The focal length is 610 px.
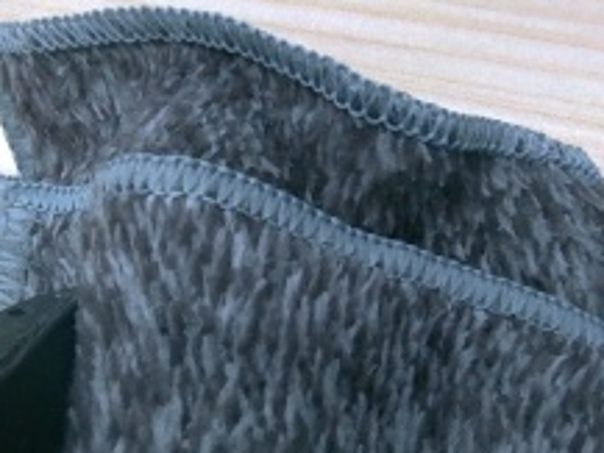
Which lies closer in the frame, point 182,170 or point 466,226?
point 182,170

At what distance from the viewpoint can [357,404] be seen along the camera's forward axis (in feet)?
0.230

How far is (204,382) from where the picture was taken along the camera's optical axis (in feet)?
0.208

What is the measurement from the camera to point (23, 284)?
0.305ft

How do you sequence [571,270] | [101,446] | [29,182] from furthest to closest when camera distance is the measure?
[29,182]
[571,270]
[101,446]

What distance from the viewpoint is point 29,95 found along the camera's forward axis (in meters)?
0.097

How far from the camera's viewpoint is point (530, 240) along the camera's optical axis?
3.48 inches

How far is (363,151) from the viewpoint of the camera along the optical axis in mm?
78

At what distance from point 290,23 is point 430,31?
0.106 feet

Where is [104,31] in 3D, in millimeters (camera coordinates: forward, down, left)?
(87, -27, 27)

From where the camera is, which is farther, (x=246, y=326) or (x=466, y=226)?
(x=466, y=226)

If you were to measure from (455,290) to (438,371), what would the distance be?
1.1 cm

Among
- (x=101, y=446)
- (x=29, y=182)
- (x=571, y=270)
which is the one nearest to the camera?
(x=101, y=446)

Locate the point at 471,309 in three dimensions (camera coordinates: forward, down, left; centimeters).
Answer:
(7.6, 1.1, -2.2)

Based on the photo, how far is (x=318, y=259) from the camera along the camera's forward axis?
6.7 centimetres

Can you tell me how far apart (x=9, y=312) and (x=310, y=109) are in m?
0.043

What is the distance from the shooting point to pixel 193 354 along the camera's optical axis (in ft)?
0.203

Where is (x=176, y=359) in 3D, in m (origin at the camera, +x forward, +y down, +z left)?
(0.061, 0.013, 0.012)

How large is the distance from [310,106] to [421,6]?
8.2 cm

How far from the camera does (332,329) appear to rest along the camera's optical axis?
7.1 cm

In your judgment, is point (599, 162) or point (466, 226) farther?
point (599, 162)

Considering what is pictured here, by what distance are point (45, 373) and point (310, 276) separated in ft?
0.098
